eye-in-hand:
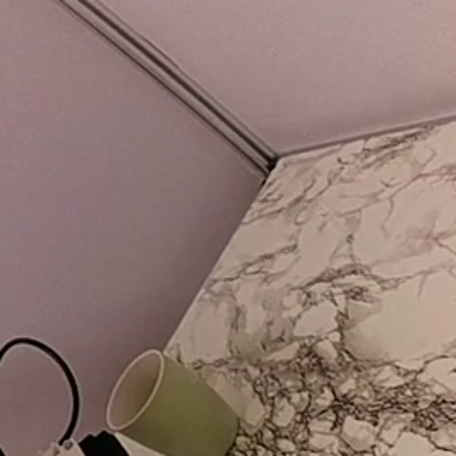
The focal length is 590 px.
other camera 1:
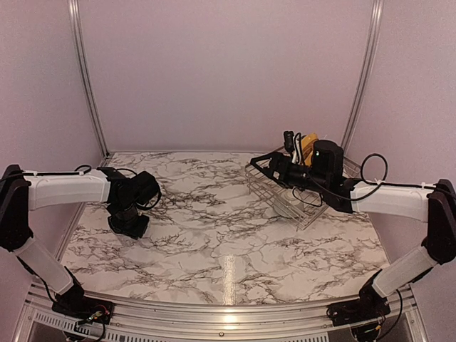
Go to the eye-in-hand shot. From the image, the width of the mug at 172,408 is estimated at 8.1 cm.
